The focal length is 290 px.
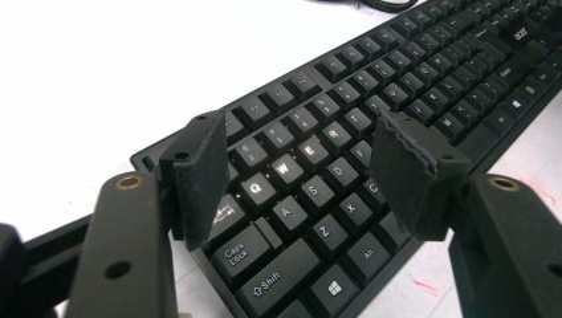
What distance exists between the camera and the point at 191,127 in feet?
0.315

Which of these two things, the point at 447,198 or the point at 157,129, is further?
the point at 157,129

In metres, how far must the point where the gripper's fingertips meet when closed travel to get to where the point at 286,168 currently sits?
0.044

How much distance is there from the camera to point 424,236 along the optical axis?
3.37 inches

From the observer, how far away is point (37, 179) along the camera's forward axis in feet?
0.494

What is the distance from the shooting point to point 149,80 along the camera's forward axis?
0.634ft

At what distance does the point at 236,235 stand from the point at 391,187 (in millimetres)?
74

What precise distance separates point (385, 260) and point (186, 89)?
0.159 meters

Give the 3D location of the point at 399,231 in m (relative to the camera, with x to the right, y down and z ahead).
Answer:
(0.060, 0.037, 0.146)

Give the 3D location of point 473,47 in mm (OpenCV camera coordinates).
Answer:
(152, -88, 225)

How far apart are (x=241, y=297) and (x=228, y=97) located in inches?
4.97

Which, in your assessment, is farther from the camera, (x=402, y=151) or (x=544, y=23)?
(x=544, y=23)

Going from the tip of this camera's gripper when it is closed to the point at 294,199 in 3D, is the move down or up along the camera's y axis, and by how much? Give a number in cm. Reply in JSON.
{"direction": "down", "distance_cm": 2.5}

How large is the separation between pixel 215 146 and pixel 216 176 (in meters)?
0.011

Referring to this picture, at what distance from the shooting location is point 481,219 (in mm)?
67

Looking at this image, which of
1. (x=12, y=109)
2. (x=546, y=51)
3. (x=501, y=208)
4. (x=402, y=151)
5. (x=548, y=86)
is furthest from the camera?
(x=546, y=51)

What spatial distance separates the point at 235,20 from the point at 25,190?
184mm

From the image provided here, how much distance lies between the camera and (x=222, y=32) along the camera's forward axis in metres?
0.227

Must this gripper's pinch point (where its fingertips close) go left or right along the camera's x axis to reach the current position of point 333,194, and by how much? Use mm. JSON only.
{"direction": "right", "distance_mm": 22}

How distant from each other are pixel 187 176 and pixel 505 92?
237mm

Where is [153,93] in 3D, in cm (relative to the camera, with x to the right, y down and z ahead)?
(-8.4, -4.3, 18.8)

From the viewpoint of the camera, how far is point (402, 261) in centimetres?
14.1

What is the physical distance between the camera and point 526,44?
0.244 metres

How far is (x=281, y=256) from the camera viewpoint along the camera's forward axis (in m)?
0.131

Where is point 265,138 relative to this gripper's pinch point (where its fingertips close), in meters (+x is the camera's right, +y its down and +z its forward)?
(-0.013, -0.007, 0.051)

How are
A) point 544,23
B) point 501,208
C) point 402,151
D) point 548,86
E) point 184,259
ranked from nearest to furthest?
point 501,208 → point 402,151 → point 184,259 → point 548,86 → point 544,23

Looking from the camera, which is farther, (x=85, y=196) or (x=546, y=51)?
(x=546, y=51)
